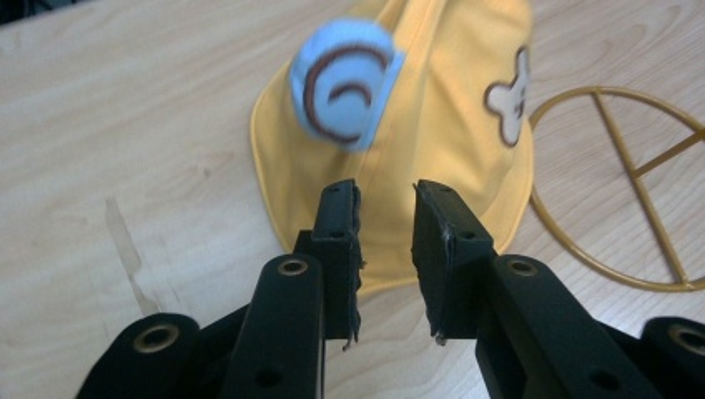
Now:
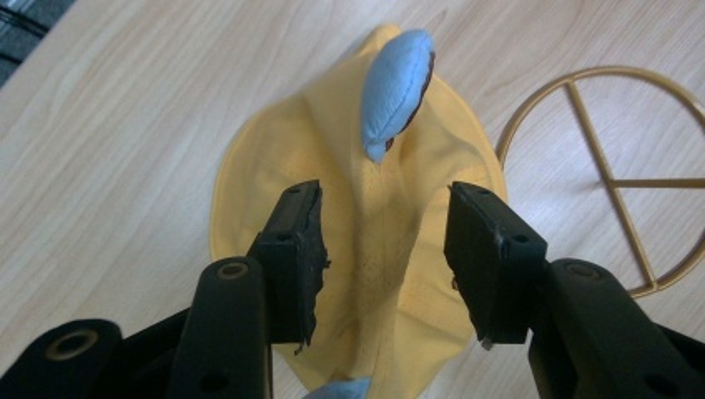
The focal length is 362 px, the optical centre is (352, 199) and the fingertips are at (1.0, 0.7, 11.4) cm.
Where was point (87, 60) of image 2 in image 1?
out of view
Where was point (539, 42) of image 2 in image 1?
[572, 62]
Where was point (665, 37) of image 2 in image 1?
[688, 82]
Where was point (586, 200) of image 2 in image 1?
[608, 185]
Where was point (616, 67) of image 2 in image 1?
[639, 92]
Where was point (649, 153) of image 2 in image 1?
[670, 164]
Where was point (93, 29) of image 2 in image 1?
out of view
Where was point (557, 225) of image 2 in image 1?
[578, 198]
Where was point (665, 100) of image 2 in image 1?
[683, 129]
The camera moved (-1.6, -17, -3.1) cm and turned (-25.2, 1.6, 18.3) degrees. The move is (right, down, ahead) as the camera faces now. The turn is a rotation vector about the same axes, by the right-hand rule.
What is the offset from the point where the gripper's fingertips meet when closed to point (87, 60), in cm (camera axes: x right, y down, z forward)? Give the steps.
Same point in image 1: out of view, so can't triangulate
Depth by eye ≈ 24.3 cm
Right of the camera ≈ -18.0 cm
Down from the camera ≈ -9.5 cm
Offset = (right, down, depth) − fingertips = (-18.0, -9.5, 24.3) − (1.0, 0.7, 11.4) = (-19.0, -10.2, 12.9) cm
Is that point where the fingertips would close? no
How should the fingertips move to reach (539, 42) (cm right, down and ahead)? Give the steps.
Same point in image 1: (572, 62)
Lens distortion: small
Without the rotation = (572, 62) rotated by (25.2, -1.6, -18.3) degrees = (538, -267)
Shift in y = -267 − 42 = -309 px
Pixels from centre = -267 − 199 = -466 px
Depth = (focal length × move down − pixels from centre × move ahead) ÷ shift = (362 × (-17) − (-466) × (-3.1)) ÷ (-309) = (-6154 − 1444.6) ÷ (-309) = -7598.6 ÷ (-309) = 24.6 cm
Right of the camera ≈ 12.8 cm
Down from the camera ≈ -10.8 cm
Offset = (right, down, depth) − fingertips = (12.8, -10.8, 24.6) − (1.0, 0.7, 11.4) = (11.8, -11.5, 13.2) cm
Is that point where the fingertips would close? no
